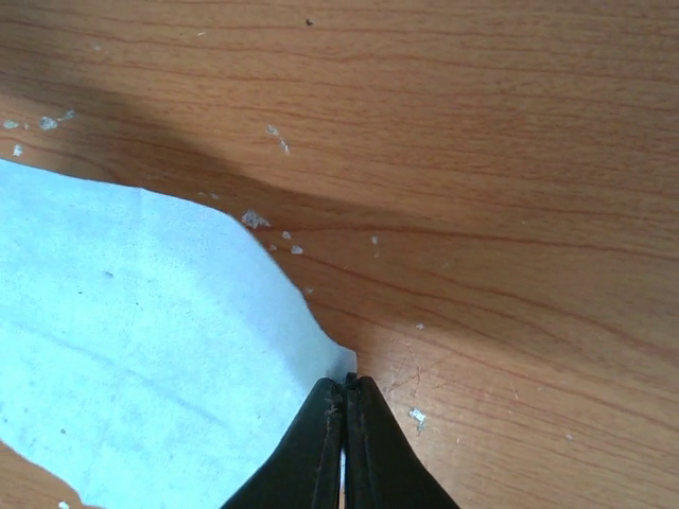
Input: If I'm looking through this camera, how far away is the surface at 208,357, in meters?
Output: Close to 0.131 meters.
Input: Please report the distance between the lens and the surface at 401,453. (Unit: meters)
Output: The depth is 0.060 meters.
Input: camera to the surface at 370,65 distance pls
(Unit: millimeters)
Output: Maybe 114 millimeters.
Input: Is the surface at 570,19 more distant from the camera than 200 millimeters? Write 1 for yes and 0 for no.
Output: 0
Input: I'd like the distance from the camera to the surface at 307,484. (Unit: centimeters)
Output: Around 5.3 centimeters.
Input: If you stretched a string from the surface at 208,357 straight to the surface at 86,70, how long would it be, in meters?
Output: The distance is about 0.102 meters.
